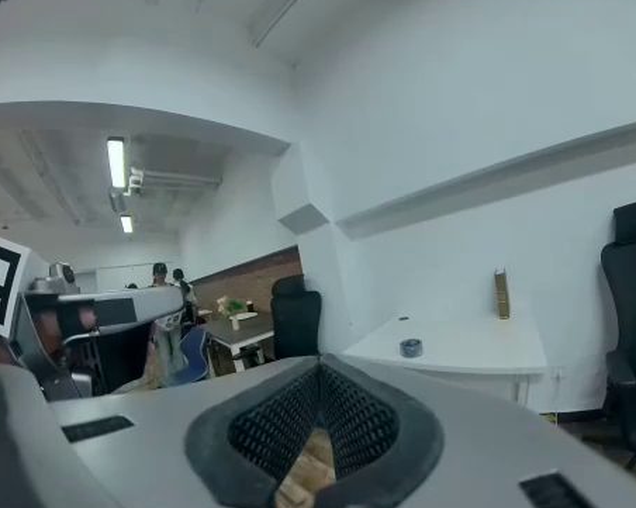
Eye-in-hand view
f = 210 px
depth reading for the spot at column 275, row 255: 223.6 cm
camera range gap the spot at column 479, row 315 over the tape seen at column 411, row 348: 21.5 cm
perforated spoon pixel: not in this picture
